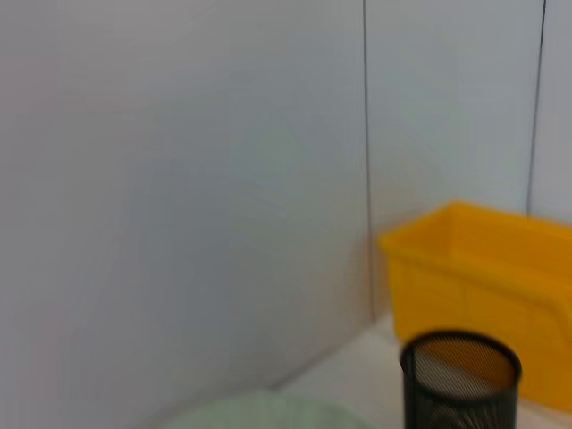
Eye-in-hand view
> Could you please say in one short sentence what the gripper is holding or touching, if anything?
No gripper is visible in the photo, and nothing can be seen being held.
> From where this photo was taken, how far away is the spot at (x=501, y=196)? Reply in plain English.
The distance between the lens and the spot at (x=501, y=196) is 0.810 m.
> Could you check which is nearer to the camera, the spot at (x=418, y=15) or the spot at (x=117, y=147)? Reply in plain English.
Depth-wise, of the spot at (x=418, y=15) and the spot at (x=117, y=147), the nearer is the spot at (x=117, y=147).
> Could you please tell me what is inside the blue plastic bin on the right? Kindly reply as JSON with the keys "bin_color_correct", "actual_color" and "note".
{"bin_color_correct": false, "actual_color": "yellow-orange", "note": "The bin on the right is yellow-orange rather than blue, and its contents cannot be seen clearly."}
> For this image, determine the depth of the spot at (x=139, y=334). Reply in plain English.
By my estimate, the spot at (x=139, y=334) is 0.411 m from the camera.
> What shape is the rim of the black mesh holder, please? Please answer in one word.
Round
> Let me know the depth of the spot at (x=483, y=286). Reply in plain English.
The spot at (x=483, y=286) has a depth from the camera of 0.479 m.
